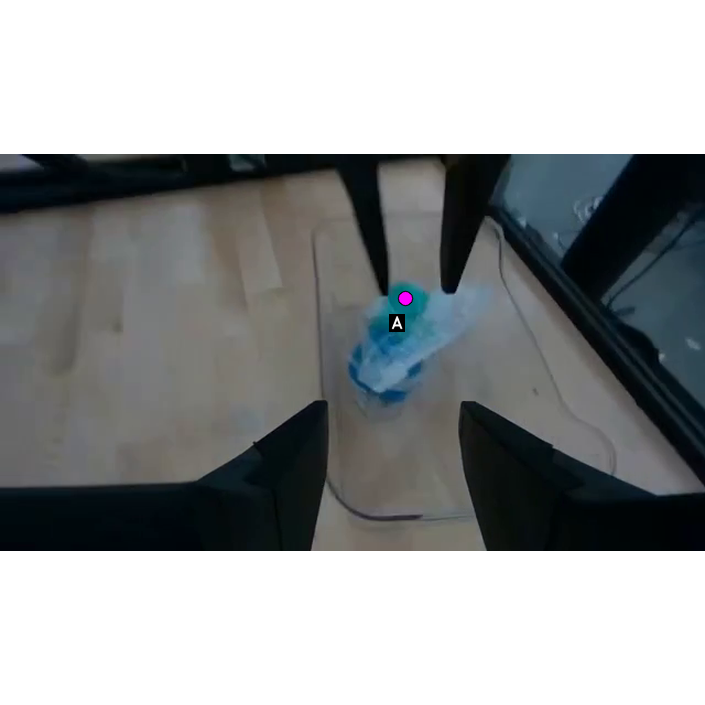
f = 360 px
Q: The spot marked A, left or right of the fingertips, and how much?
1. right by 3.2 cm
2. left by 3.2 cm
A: 1
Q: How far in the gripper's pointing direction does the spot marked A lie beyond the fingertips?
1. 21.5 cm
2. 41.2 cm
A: 1
